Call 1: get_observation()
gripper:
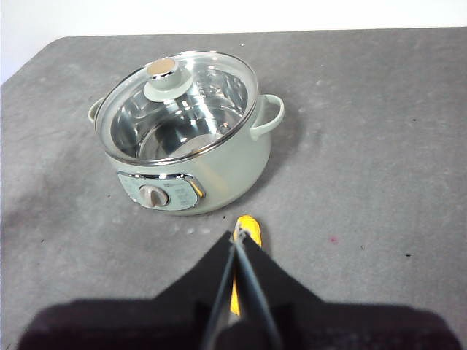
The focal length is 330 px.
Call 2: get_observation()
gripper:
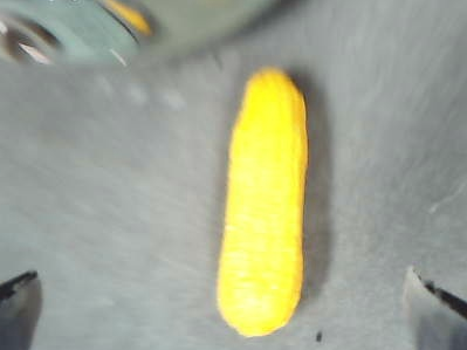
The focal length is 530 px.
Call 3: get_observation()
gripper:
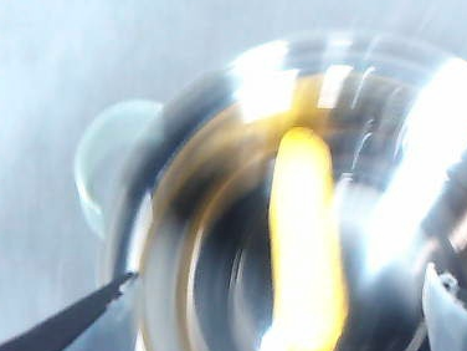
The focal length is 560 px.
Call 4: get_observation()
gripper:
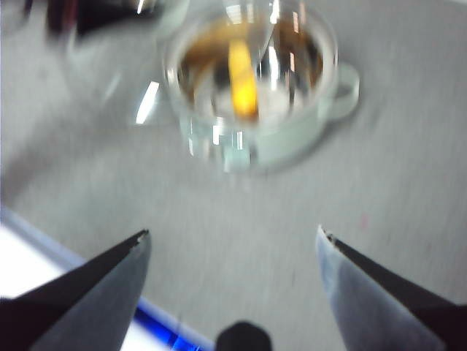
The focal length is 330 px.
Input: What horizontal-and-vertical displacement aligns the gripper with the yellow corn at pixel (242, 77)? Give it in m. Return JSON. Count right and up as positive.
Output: {"right_m": 0.006, "up_m": 0.029}
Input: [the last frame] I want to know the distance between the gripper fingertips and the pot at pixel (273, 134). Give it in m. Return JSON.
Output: {"estimate_m": 0.297}
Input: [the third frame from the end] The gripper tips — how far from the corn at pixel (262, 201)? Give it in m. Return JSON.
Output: {"estimate_m": 0.131}
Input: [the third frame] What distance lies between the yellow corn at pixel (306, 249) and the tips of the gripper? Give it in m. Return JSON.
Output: {"estimate_m": 0.194}
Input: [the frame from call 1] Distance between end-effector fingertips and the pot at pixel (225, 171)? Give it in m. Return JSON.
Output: {"estimate_m": 0.298}
